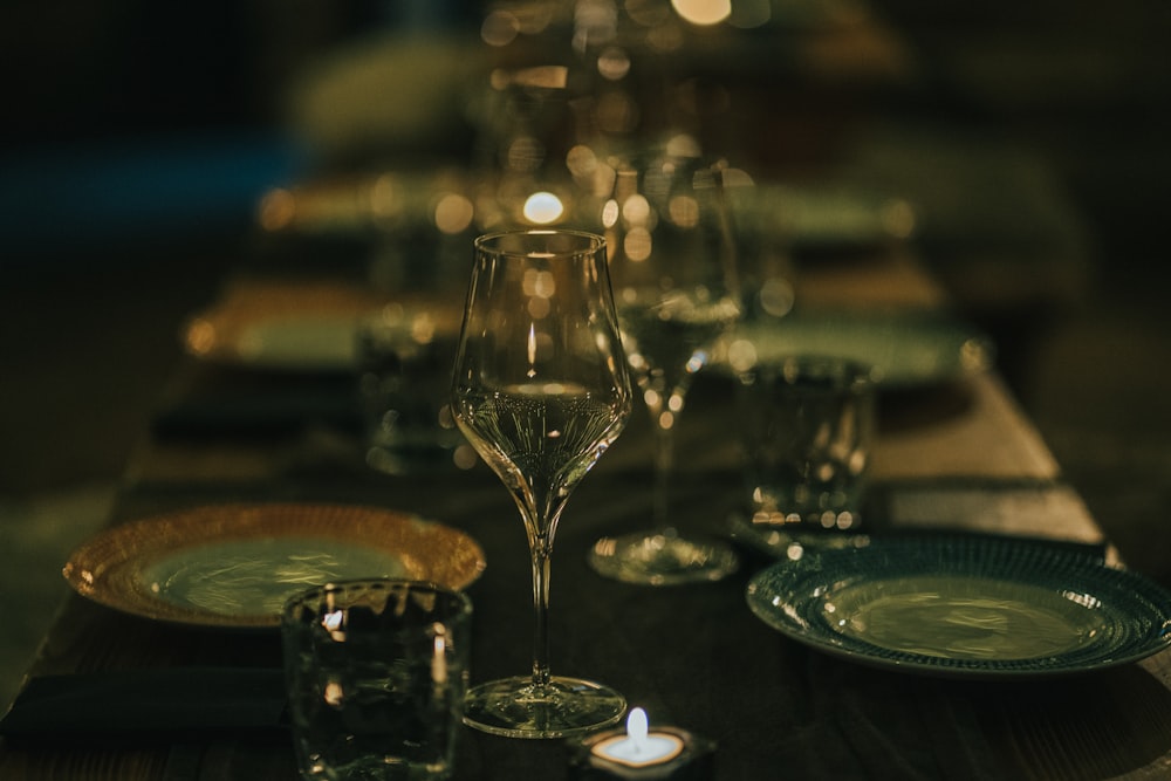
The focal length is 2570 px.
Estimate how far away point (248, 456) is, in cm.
170.7
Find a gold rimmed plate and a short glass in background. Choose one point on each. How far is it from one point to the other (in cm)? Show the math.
Gold rimmed plate: pixel (259, 560), depth ≈ 145.3 cm
Short glass in background: pixel (807, 440), depth ≈ 155.1 cm
Gap across the image ≈ 32.5 cm
Depth gap = 155.1 - 145.3 = 9.8 cm
Total distance = √(gap across the image² + depth gap²) = √(32.5² + 9.8²) = 33.9 cm
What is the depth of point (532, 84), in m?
2.093
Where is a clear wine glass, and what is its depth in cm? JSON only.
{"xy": [540, 433], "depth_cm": 126.5}
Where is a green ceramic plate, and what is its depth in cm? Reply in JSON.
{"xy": [874, 344], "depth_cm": 198.1}
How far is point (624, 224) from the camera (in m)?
1.489
